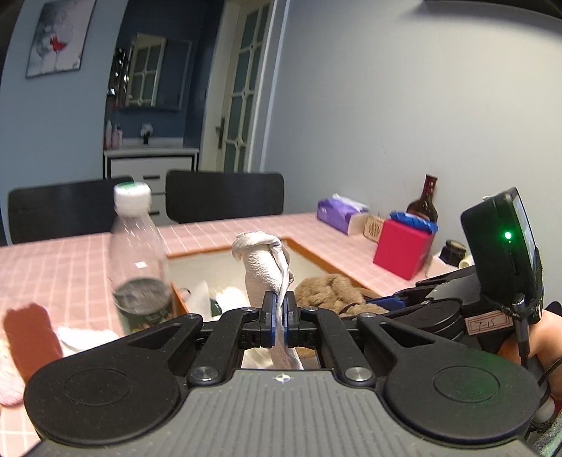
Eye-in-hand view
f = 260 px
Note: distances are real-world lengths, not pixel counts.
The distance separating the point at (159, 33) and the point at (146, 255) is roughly 2.55 m.
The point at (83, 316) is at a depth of 0.31 m.
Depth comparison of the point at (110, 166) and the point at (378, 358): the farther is the point at (110, 166).
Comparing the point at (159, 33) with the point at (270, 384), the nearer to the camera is the point at (270, 384).
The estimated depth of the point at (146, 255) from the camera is 0.21 m.
